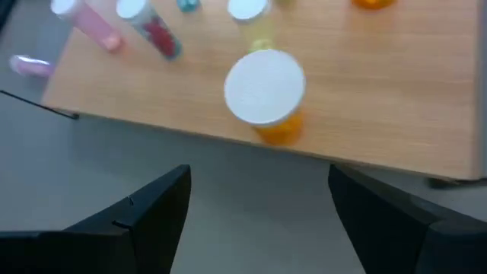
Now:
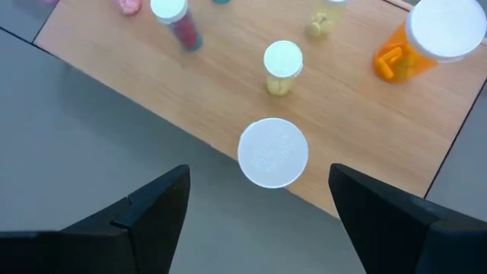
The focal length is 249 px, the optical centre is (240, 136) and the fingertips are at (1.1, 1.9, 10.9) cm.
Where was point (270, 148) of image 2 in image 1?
[258, 79]
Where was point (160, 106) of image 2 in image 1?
[155, 117]
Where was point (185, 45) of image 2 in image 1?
[165, 53]
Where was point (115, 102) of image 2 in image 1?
[121, 138]
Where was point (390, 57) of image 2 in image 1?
out of view
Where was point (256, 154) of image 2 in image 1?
[245, 90]
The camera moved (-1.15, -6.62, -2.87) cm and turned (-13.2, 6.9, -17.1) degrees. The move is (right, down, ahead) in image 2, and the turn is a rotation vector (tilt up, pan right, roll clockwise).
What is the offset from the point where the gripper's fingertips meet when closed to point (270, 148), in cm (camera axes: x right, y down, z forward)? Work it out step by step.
Same point in image 1: (258, 79)
Lens distortion: small
With the camera's turn undone = (258, 79) rotated by (13.2, -6.9, 17.1) degrees = (255, 20)
Shift in y = 20 − 148 = -128 px
Pixels from centre = 20 − 136 = -116 px
Depth = (focal length × move down − pixels from centre × move ahead) / shift = (249 × (-6.62) − (-116) × (-2.87)) / (-128) = (-1648.38 − 332.92) / (-128) = -1981.3 / (-128) = 15.5 cm
Right of the camera = (x − centre x) × depth / focal length = (270 − 240) × 15.5 / 249 = 1.9 cm
Down from the camera = (y − centre y) × depth / focal length = (148 − 136) × 15.5 / 249 = 0.7 cm
From the fingertips = (right, down, depth) − fingertips = (1.9, 0.7, 15.5) − (1.1, 1.9, 10.9) = (0.8, -1.2, 4.6) cm
If I closed now, would that point be between the fingertips? no
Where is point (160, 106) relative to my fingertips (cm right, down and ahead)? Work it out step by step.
Same point in image 1: (155, 117)
Lens distortion: small
With the camera's turn undone = (155, 117) rotated by (13.2, -6.9, 17.1) degrees = (134, 23)
Shift in y = 23 − 106 = -83 px
Pixels from centre = 23 − 136 = -113 px
Depth = (focal length × move down − pixels from centre × move ahead) / shift = (249 × (-6.62) − (-113) × (-2.87)) / (-83) = (-1648.38 − 324.31) / (-83) = -1972.69 / (-83) = 23.8 cm
Right of the camera = (x − centre x) × depth / focal length = (160 − 240) × 23.8 / 249 = -7.6 cm
Down from the camera = (y − centre y) × depth / focal length = (106 − 136) × 23.8 / 249 = -2.9 cm
From the fingertips = (right, down, depth) − fingertips = (-7.6, -2.9, 23.8) − (1.1, 1.9, 10.9) = (-8.7, -4.8, 12.9) cm
If I closed now, would that point be between the fingertips? no
